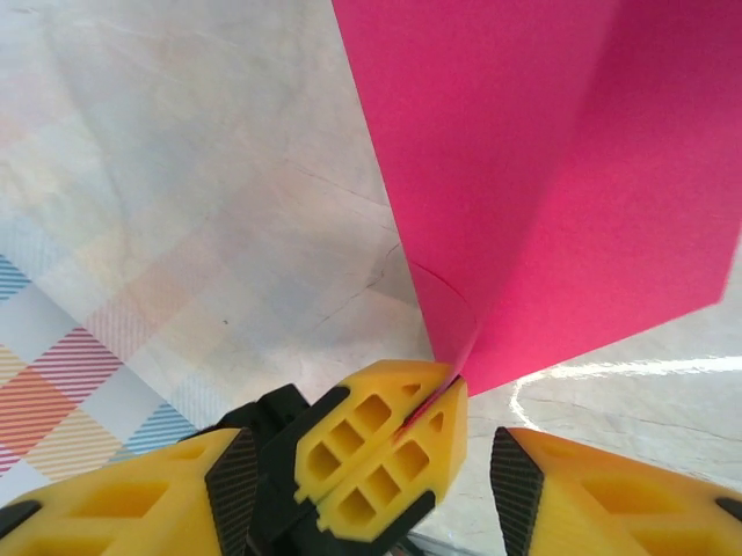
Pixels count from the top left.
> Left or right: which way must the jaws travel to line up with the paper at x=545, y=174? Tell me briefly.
The paper at x=545, y=174? right.
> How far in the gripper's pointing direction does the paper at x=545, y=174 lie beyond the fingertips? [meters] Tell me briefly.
0.053 m more.
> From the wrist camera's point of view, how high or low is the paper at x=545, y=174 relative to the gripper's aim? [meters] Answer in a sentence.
You need 0.044 m up.
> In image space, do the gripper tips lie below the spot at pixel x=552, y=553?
No.
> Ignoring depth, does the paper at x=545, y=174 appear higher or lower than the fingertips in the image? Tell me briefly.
The paper at x=545, y=174 is higher in the image.
